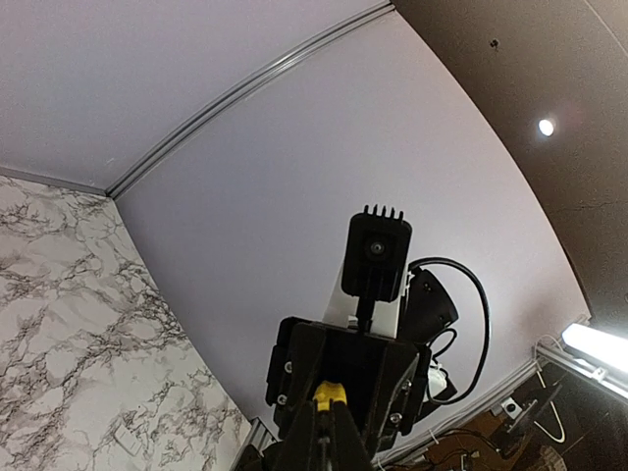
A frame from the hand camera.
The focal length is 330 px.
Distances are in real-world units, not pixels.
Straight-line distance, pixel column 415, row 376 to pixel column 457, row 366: 63.7 cm.
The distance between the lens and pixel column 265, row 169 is 78.7 cm.
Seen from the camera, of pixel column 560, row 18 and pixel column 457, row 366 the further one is pixel column 560, row 18.
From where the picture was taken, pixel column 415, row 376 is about 19.3 cm away.
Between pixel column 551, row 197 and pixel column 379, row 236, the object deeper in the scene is pixel column 551, row 197.
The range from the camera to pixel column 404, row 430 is 18.7 cm.
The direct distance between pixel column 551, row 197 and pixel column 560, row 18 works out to 129.6 cm.
